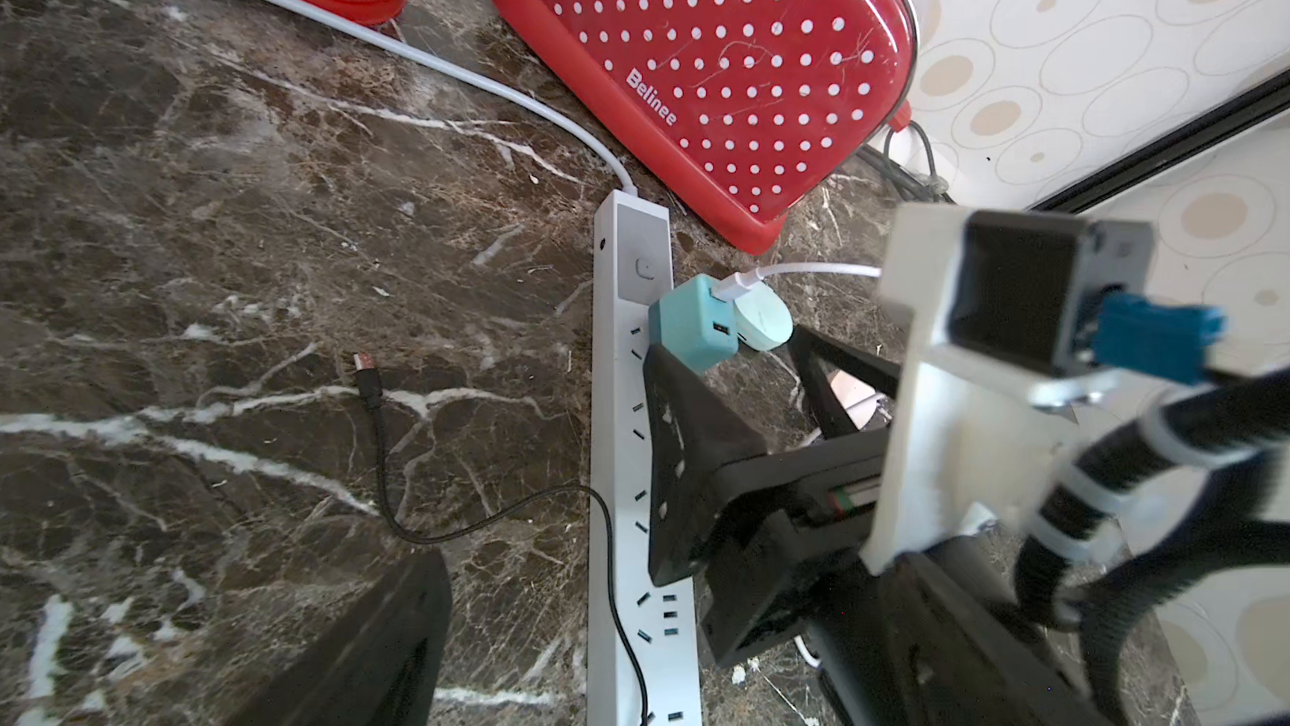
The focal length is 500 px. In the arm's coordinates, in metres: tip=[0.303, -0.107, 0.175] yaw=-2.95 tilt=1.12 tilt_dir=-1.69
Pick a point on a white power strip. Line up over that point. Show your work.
White power strip: pixel (630, 224)
Where the gripper would land: (452, 607)
Gap right in the image ~ 0.060 m
Gap up in the image ~ 0.197 m
Image right, in the arm's axes = (cos(yaw), sin(yaw)) = (cos(-2.95), sin(-2.95)) = (-0.982, -0.190)
Image up, in the arm's axes = (-sin(yaw), cos(yaw)) = (0.190, -0.982)
Move = gap right * image right + gap up * image up = 0.060 * (-0.982, -0.190) + 0.197 * (0.190, -0.982) = (-0.021, -0.205) m
Target = tip + move = (0.303, -0.107) + (-0.021, -0.205) = (0.282, -0.312) m
Distance to move = sqrt((-0.021)**2 + (-0.205)**2) = 0.206 m
Lined up already (within 0.02 m)? 0.206 >= 0.02, so no
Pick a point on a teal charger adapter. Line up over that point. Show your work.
Teal charger adapter: pixel (690, 321)
Where the gripper would land: (452, 607)
Gap right in the image ~ 0.072 m
Gap up in the image ~ 0.115 m
Image right, in the arm's axes = (cos(yaw), sin(yaw)) = (cos(-2.95), sin(-2.95)) = (-0.982, -0.190)
Image up, in the arm's axes = (-sin(yaw), cos(yaw)) = (0.190, -0.982)
Move = gap right * image right + gap up * image up = 0.072 * (-0.982, -0.190) + 0.115 * (0.190, -0.982) = (-0.049, -0.127) m
Target = tip + move = (0.303, -0.107) + (-0.049, -0.127) = (0.254, -0.234) m
Distance to move = sqrt((-0.049)**2 + (-0.127)**2) = 0.136 m
Lined up already (within 0.02 m)? 0.136 >= 0.02, so no
